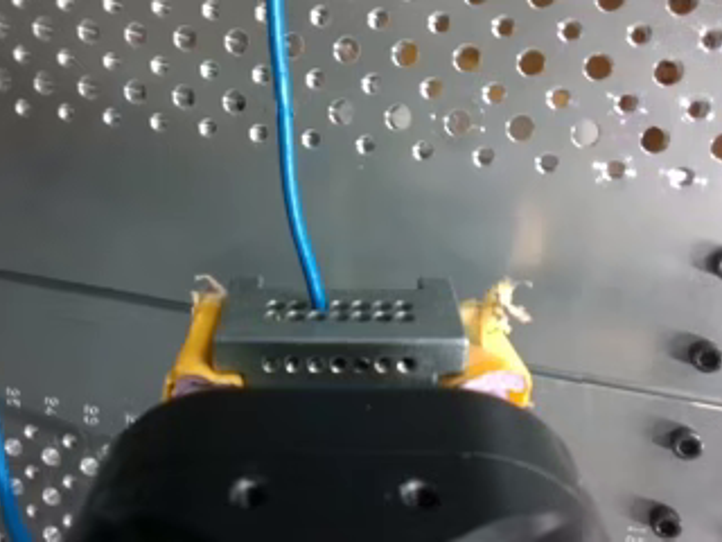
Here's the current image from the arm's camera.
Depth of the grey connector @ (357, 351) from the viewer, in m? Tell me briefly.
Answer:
Measured from the camera, the grey connector @ (357, 351) is 0.112 m away.
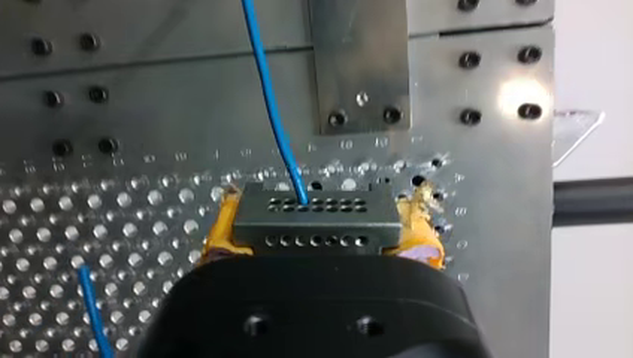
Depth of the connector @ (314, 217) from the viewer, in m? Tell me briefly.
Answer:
Measured from the camera, the connector @ (314, 217) is 0.115 m away.
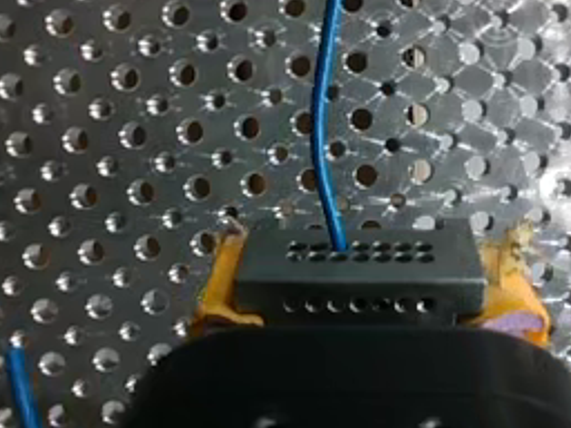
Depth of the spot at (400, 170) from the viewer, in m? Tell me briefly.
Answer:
Measured from the camera, the spot at (400, 170) is 0.235 m away.
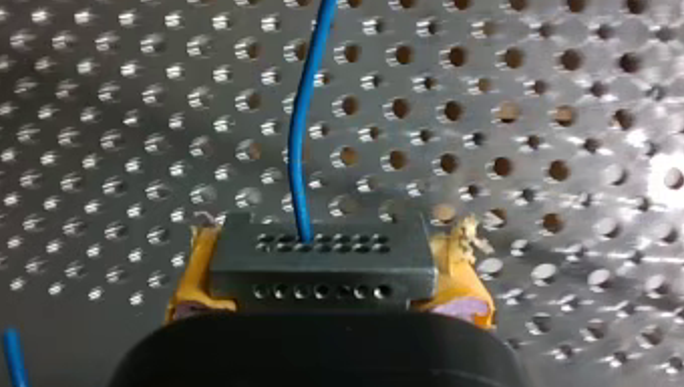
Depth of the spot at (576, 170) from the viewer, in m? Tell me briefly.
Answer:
Measured from the camera, the spot at (576, 170) is 0.229 m away.
